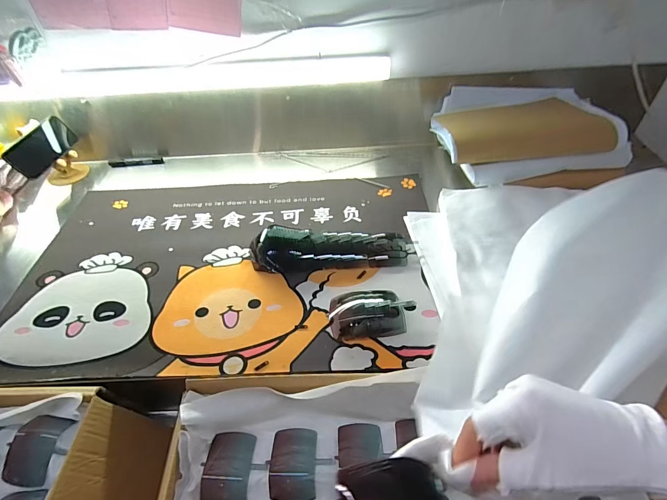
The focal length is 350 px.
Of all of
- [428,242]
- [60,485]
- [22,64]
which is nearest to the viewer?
[60,485]

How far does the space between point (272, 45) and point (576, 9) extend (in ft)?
2.17

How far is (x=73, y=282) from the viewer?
2.152ft

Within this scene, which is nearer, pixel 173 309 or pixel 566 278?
pixel 566 278

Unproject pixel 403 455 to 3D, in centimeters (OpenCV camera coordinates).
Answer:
(5.5, 16.2, 27.5)

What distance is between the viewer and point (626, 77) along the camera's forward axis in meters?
0.79

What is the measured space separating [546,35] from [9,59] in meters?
1.16

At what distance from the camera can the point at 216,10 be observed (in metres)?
0.73

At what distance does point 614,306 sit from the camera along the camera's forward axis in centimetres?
40.1

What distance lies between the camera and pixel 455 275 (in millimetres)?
595

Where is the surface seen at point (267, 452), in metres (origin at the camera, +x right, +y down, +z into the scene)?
(-0.092, 0.279, 0.483)

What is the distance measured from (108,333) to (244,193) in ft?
1.32

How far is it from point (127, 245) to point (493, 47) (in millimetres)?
916

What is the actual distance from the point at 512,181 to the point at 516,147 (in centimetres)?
7.6

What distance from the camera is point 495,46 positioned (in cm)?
79.8

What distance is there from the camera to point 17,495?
18.75 inches

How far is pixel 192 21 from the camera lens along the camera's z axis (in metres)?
0.71

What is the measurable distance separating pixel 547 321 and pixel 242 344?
0.43 metres

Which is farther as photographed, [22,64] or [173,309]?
[22,64]

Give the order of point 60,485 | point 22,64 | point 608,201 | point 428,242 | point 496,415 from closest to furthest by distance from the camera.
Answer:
1. point 496,415
2. point 60,485
3. point 608,201
4. point 428,242
5. point 22,64

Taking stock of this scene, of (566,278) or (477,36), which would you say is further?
(477,36)

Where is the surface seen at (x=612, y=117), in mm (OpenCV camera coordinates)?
(551, -260, 690)

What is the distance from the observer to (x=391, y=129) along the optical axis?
3.769 feet
